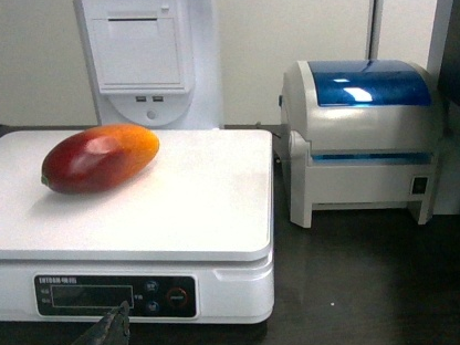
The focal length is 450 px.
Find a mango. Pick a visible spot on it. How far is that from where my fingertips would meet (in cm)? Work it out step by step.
Where the fingertips would meet: at (302, 319), depth ≈ 10.1 cm
Mango: at (100, 159), depth ≈ 40.3 cm
Forward = object depth - fingertip depth = 40.3 - 10.1 = 30.2 cm
Right of the fingertips ≈ -15.6 cm
Down from the fingertips ≈ -7.6 cm
Straight-line distance = sqrt(forward^2 + right^2 + down^2) = sqrt(30.2^2 + (-15.6)^2 + (-7.6)^2) = 34.8 cm
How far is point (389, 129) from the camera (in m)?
0.48
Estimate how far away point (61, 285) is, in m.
0.36
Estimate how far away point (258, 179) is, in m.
0.46
